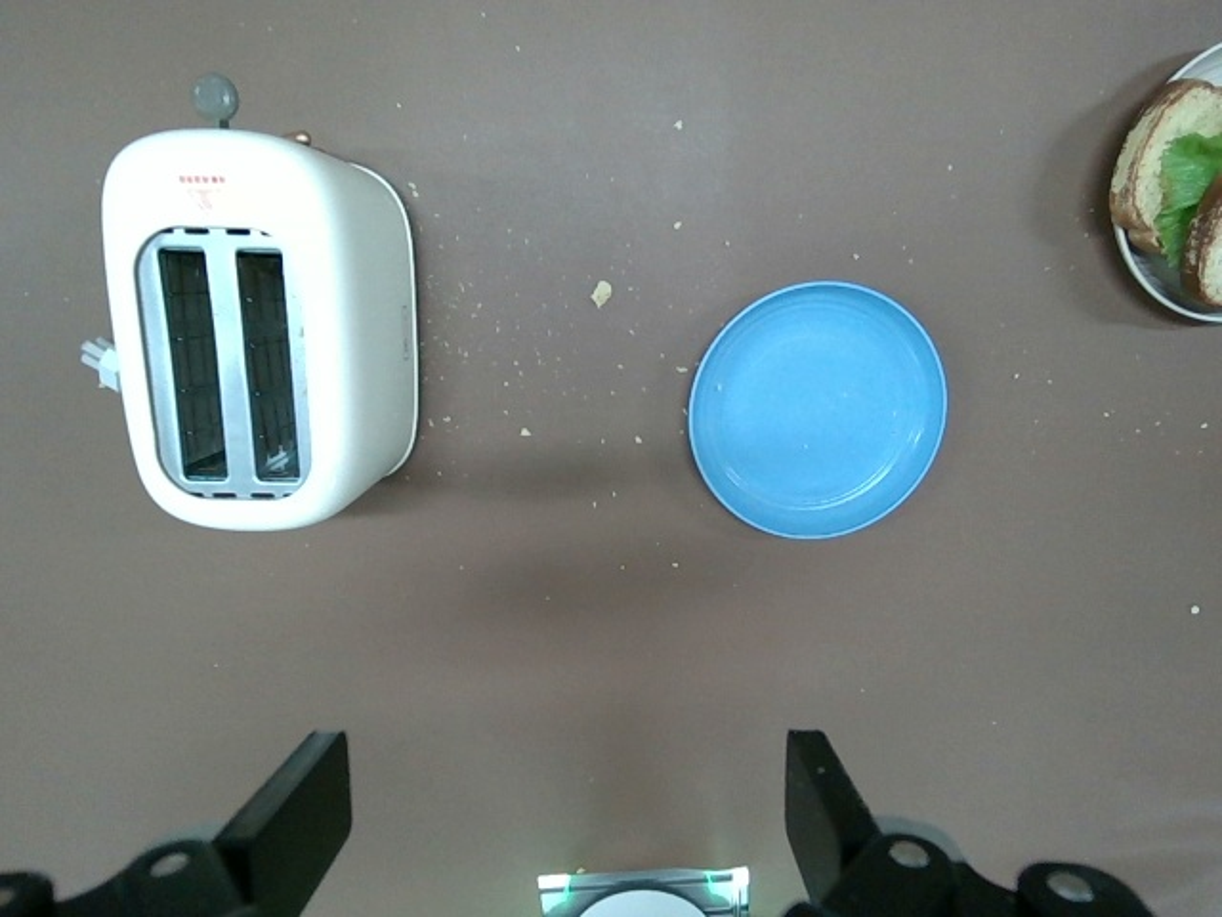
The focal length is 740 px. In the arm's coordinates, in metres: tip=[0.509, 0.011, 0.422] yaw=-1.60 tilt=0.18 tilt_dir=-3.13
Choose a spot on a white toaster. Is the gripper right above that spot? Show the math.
White toaster: at (260, 281)
Spot straight below the gripper: (599, 401)
Gap right in the picture ~ -0.190 m
Gap up in the picture ~ 0.097 m
Picture right, in the arm's axes = (cos(yaw), sin(yaw)) = (cos(-1.60), sin(-1.60)) = (-0.029, -1.000)
Picture up, in the arm's axes = (-sin(yaw), cos(yaw)) = (1.000, -0.029)
Move = gap right * picture right + gap up * picture up = -0.190 * (-0.029, -1.000) + 0.097 * (1.000, -0.029) = (0.103, 0.187) m
New position = tip + move = (0.509, 0.011) + (0.103, 0.187) = (0.612, 0.198) m
Distance to move = sqrt(0.103**2 + 0.187**2) = 0.213 m
Lined up (within 0.02 m)? 0.213 >= 0.02, so no
